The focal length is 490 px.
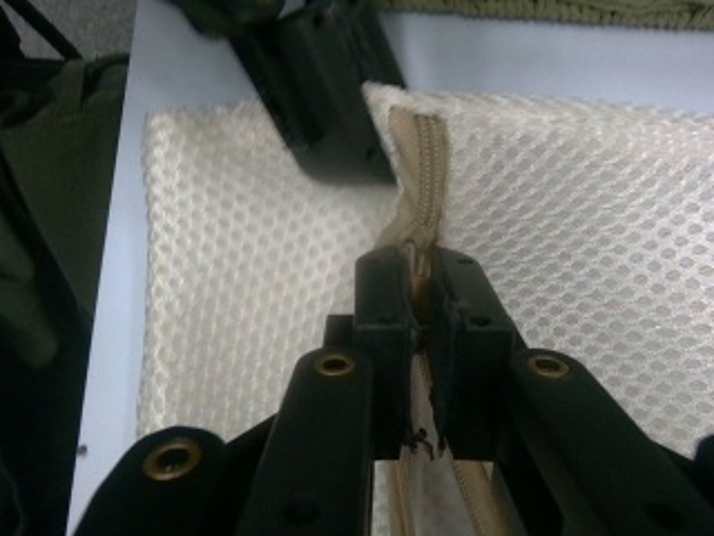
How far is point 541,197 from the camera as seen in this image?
122 millimetres

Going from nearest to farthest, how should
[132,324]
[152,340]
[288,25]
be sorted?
1. [288,25]
2. [152,340]
3. [132,324]

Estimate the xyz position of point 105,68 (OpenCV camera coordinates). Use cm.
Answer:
(-11.6, -9.3, 22.5)

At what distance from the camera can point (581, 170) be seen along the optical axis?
12.4cm

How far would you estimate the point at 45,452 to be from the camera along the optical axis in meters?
0.18

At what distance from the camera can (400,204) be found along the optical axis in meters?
0.11

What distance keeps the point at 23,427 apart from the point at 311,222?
148 mm

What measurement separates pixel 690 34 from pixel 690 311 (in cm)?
10.4

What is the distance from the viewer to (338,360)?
0.07 meters

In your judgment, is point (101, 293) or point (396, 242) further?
point (101, 293)

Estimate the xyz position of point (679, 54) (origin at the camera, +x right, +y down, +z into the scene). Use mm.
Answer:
(111, -74, 164)

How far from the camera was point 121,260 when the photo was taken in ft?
0.45

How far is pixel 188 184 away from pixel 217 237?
0.052 feet

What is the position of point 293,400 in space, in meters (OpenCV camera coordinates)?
(-0.008, 0.017, 0.063)

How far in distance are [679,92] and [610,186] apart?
6.7cm

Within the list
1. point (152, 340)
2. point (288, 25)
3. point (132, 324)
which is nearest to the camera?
point (288, 25)

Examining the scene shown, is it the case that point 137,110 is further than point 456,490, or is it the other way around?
point 137,110

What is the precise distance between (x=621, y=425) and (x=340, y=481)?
0.111ft

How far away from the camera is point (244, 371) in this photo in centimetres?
10.9

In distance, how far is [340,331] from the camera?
0.268 feet

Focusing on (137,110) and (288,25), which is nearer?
(288,25)

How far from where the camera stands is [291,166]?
0.13 metres

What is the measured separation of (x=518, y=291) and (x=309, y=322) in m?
0.05
